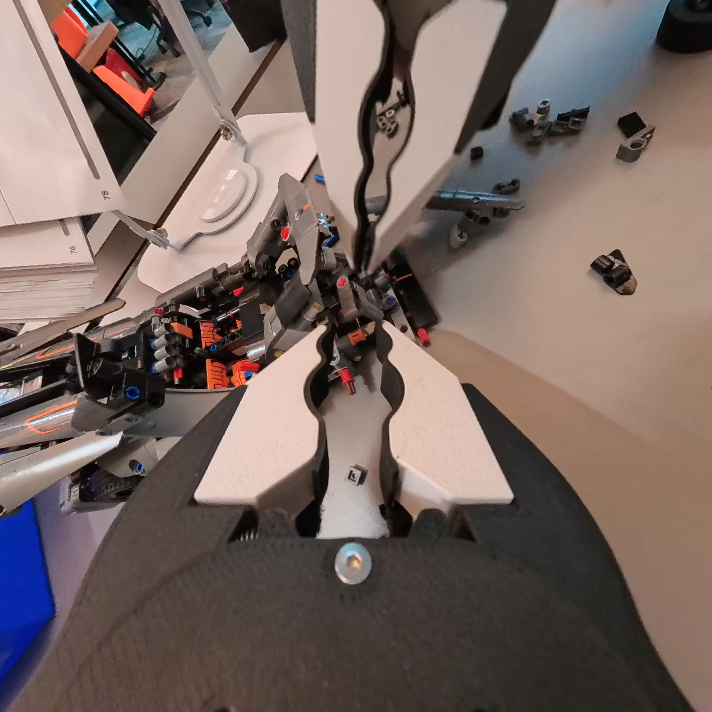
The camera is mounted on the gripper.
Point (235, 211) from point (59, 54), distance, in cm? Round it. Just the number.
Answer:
18
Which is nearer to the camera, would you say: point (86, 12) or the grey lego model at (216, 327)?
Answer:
grey lego model at (216, 327)
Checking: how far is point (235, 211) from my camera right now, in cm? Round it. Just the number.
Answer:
28
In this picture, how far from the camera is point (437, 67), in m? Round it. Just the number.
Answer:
0.10
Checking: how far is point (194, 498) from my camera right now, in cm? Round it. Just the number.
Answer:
6
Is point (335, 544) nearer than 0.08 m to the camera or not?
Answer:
yes
